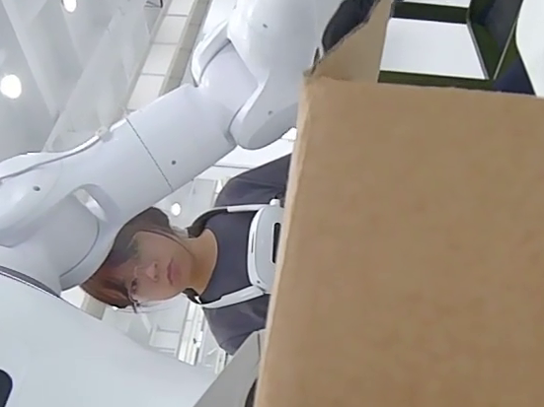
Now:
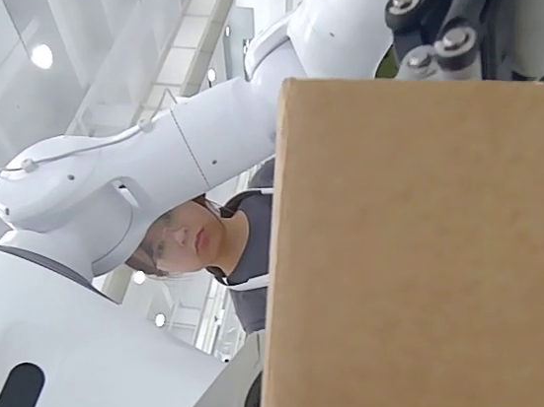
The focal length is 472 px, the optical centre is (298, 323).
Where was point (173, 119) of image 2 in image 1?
[130, 126]
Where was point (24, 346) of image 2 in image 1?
out of view
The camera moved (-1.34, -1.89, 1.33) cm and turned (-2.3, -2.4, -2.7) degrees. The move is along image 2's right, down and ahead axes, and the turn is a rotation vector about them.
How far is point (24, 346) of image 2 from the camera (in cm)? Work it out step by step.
Match in image 1: out of view, so can't triangulate
Depth ≈ 33.0 cm
